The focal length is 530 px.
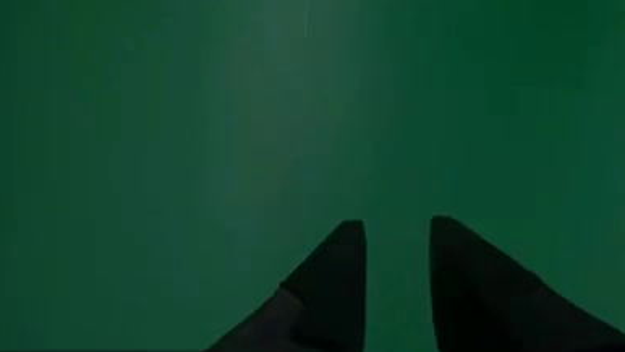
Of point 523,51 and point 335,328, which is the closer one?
point 335,328

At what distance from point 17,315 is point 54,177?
2.31 inches

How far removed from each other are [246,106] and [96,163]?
7.1 cm

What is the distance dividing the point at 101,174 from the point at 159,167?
2.5cm

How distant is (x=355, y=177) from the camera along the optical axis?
0.241m

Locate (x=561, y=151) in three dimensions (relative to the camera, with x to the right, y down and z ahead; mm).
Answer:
(119, -12, 247)

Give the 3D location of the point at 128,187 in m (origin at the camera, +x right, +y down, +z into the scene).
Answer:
(-0.081, 0.005, 0.236)

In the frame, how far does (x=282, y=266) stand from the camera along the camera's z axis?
23.3cm

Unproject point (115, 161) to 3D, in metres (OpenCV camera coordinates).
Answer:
(-0.088, -0.007, 0.238)

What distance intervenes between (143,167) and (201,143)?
1.09 inches

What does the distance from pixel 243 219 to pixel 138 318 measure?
0.060m

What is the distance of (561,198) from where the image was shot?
0.243m

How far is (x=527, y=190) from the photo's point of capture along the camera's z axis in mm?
243

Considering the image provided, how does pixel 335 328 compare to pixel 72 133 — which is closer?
pixel 335 328

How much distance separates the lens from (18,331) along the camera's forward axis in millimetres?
224

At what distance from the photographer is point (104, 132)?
0.788 ft

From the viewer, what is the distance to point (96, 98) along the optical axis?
243 millimetres

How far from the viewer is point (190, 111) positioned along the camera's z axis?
243mm

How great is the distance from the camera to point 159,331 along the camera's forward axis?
0.227 meters

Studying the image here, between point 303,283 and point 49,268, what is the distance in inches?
7.47

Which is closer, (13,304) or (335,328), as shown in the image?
(335,328)
